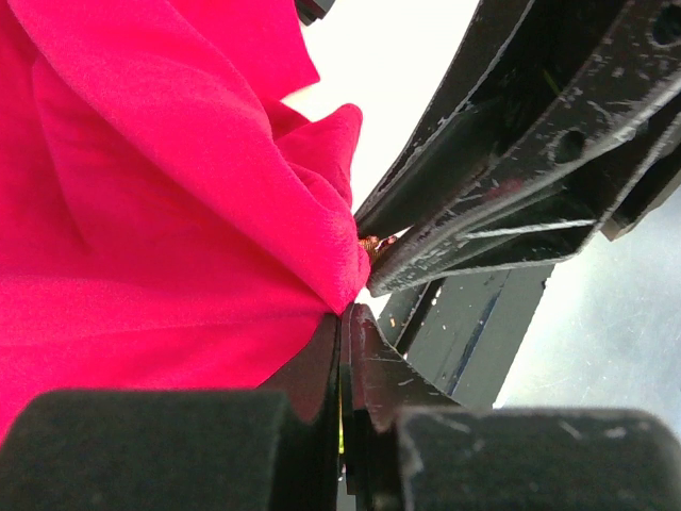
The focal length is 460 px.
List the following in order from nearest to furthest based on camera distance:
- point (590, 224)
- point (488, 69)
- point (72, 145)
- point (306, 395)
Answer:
point (306, 395) < point (488, 69) < point (590, 224) < point (72, 145)

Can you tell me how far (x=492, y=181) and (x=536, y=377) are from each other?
15.26 inches

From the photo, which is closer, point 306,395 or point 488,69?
point 306,395

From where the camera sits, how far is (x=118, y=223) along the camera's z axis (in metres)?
0.228

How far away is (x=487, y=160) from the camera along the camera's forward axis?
0.525 feet

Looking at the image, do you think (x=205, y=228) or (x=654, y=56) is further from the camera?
(x=205, y=228)

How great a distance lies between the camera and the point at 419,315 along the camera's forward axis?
0.399 meters

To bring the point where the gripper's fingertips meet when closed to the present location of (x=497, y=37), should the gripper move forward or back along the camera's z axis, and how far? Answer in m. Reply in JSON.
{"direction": "back", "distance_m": 0.019}

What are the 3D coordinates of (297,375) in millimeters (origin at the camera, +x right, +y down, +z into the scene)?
(-8, 23, 89)

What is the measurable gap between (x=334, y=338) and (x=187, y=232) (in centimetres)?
12.2

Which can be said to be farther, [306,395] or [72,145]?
[72,145]

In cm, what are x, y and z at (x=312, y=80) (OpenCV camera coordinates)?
(-2.1, -13.0, 34.3)

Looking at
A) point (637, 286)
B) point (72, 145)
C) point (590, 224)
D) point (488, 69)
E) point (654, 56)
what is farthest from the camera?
point (637, 286)

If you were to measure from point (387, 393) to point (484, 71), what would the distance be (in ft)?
0.330

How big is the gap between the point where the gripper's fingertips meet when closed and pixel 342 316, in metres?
0.014

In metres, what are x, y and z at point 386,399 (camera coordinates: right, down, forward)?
(0.008, 0.024, 0.076)

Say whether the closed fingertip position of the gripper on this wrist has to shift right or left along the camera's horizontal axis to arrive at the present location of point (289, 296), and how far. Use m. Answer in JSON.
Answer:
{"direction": "left", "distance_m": 0.022}

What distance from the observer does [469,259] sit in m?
0.170

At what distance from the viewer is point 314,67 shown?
13.37 inches

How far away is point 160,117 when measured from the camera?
17.4 cm

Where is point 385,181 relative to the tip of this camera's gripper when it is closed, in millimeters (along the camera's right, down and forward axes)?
(13, -45, 10)

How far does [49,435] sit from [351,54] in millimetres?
376

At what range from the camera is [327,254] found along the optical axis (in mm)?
151

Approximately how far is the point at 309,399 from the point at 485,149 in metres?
0.115

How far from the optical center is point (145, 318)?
19.9cm

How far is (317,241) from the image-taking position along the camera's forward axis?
0.152 metres

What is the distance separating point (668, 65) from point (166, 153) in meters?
0.156
